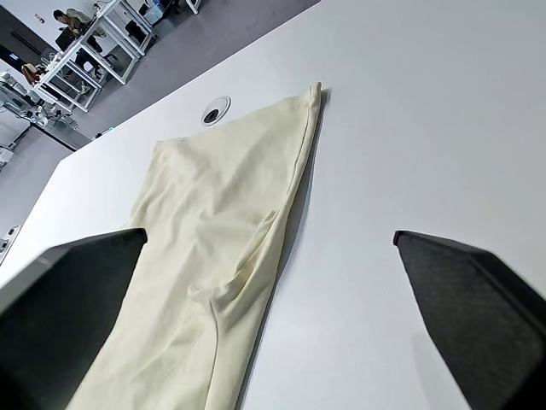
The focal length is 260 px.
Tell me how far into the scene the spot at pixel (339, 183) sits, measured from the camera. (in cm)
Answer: 22
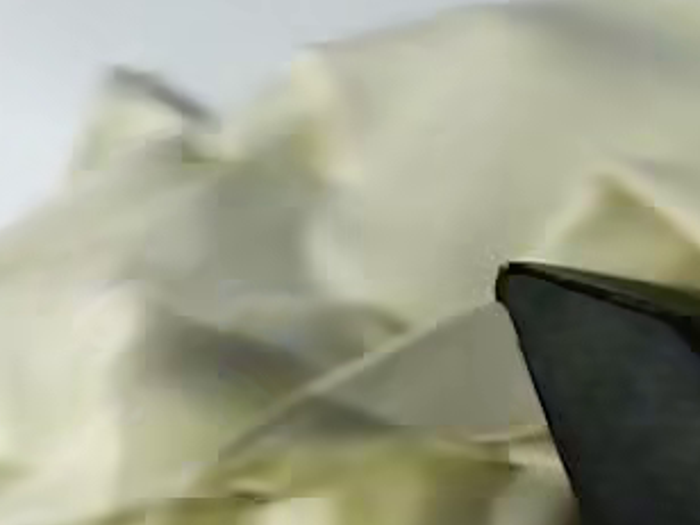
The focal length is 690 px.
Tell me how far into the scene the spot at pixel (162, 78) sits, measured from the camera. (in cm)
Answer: 25
